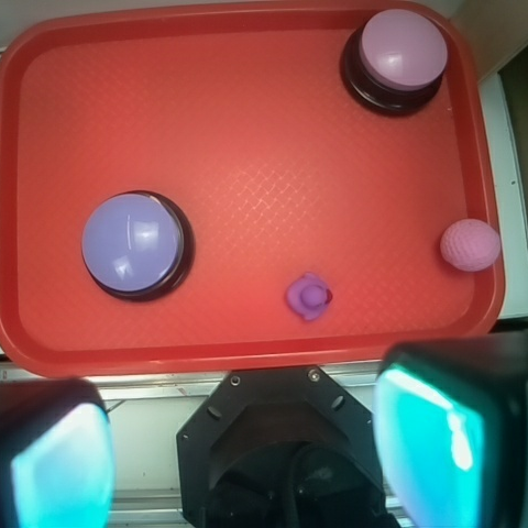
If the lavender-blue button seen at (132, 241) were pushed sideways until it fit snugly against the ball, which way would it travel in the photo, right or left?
right
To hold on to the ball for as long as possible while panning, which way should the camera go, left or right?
right
